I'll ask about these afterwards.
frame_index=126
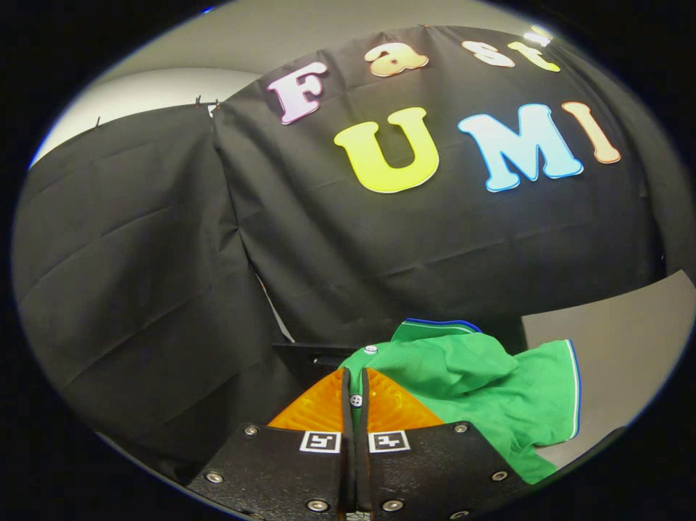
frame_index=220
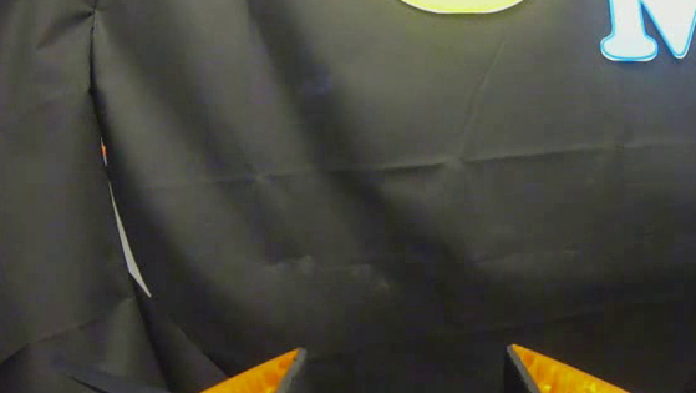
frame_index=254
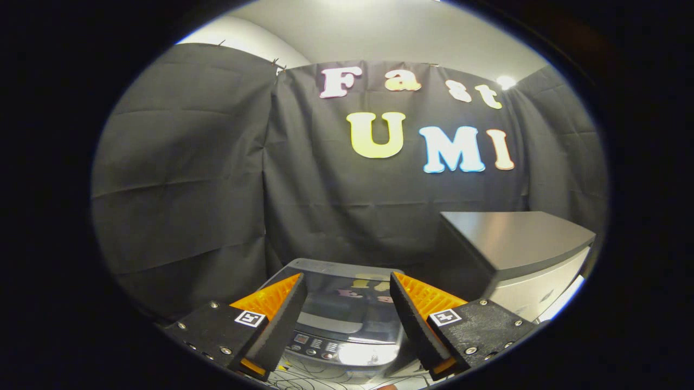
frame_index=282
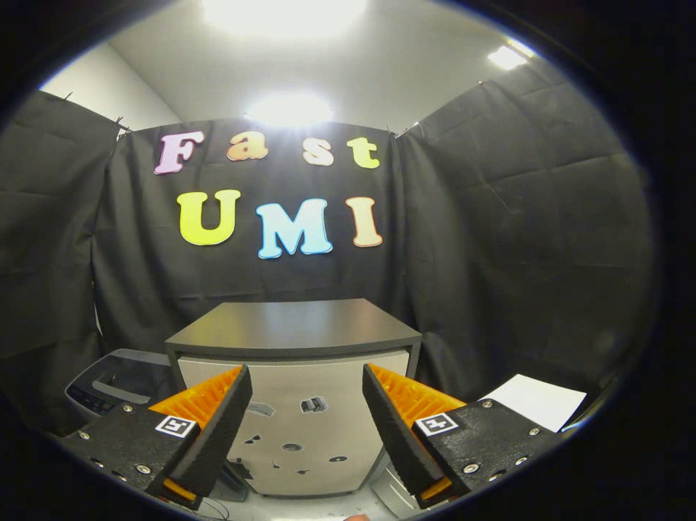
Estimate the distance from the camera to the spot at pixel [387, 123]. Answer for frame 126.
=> 26.1 in
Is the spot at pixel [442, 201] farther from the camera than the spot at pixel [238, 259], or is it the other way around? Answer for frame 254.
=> The spot at pixel [442, 201]
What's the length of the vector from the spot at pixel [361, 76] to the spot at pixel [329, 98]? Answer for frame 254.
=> 11.9 in
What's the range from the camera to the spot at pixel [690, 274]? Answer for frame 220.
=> 24.5 in
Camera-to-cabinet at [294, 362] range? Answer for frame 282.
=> 10.9 in
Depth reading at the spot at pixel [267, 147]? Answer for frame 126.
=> 30.8 in
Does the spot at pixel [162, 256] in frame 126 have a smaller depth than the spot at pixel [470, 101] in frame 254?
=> Yes
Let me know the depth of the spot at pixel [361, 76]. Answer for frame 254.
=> 34.3 in
